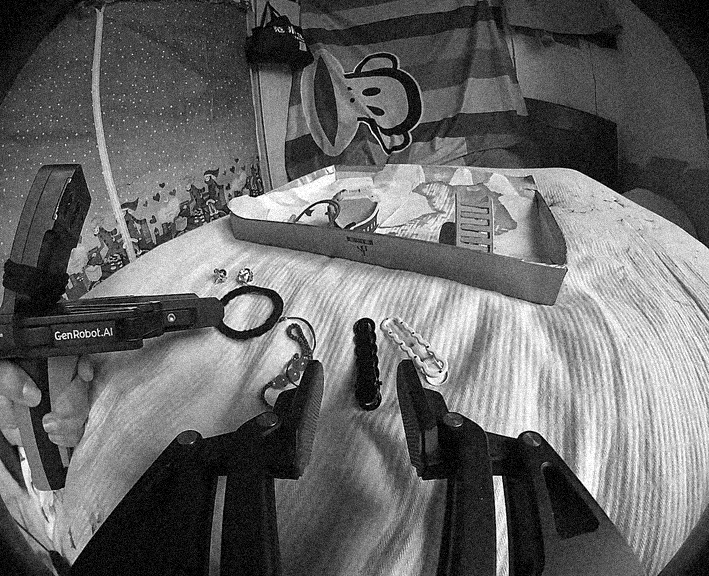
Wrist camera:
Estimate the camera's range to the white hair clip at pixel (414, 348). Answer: The white hair clip at pixel (414, 348) sits about 5.9 inches away.
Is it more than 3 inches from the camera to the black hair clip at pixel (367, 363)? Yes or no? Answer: Yes
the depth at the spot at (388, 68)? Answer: It's 43.9 inches away.
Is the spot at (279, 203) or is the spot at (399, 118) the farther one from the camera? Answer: It's the spot at (399, 118).
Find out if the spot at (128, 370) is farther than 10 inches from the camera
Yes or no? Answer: No
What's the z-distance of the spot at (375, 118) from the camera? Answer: 47.0 inches from the camera.
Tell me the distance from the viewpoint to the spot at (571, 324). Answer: About 5.1 inches from the camera.
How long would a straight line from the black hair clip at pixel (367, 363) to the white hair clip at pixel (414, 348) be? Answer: ~1.1 inches
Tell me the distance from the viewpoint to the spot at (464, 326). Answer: It's about 6.1 inches away.
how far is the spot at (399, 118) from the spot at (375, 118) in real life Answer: The distance is about 5.2 inches.
